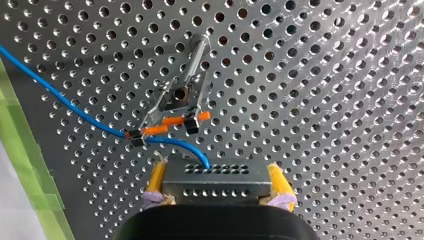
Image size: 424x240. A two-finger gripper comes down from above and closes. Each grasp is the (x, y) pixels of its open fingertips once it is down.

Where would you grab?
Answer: [[154, 51], [189, 149]]

